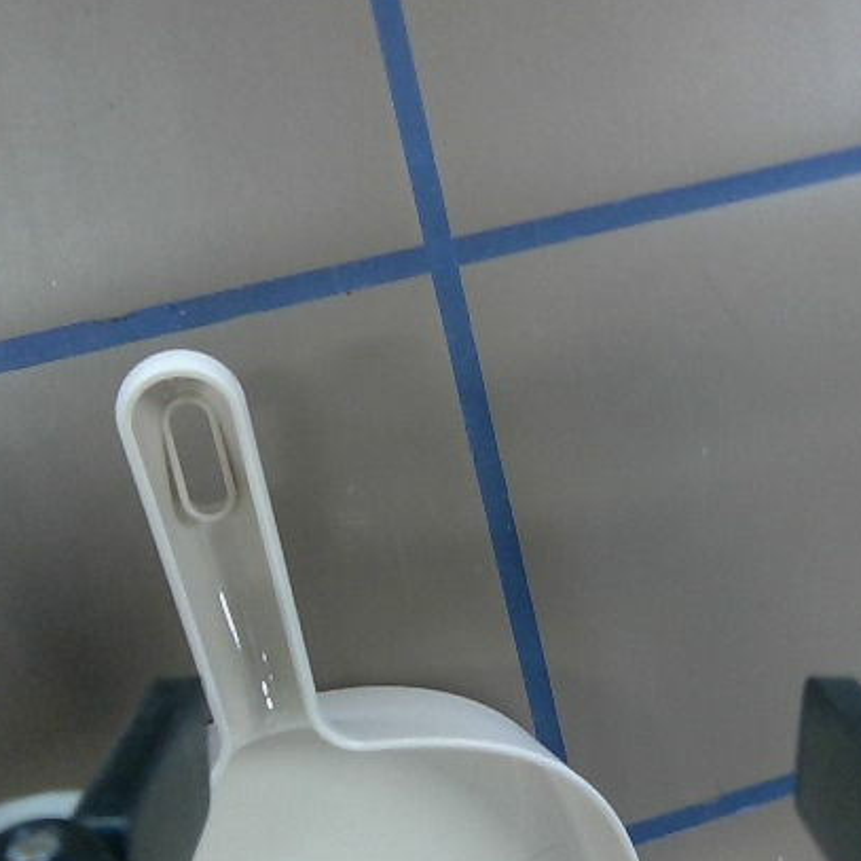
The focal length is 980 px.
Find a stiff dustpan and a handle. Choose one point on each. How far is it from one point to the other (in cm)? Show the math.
Stiff dustpan: at (398, 836), depth: about 36.6 cm
Handle: at (191, 521), depth: about 33.2 cm
Gap across the image: about 13.8 cm
Depth gap = 36.6 - 33.2 = 3.4 cm
Straight-line distance = sqrt(gap across the image^2 + depth gap^2) = sqrt(13.8^2 + 3.4^2) = 14.2 cm
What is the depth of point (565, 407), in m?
0.345
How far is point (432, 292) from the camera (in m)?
0.332
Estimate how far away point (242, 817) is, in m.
0.353
